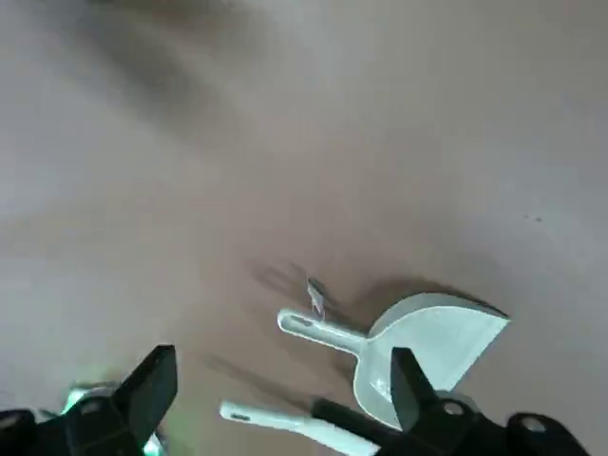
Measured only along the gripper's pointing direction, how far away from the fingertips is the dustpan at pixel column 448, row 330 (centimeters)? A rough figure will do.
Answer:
about 35 cm
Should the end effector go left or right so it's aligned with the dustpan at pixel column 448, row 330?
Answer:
right
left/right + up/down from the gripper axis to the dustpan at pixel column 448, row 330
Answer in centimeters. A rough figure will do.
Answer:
right 20 cm; down 13 cm
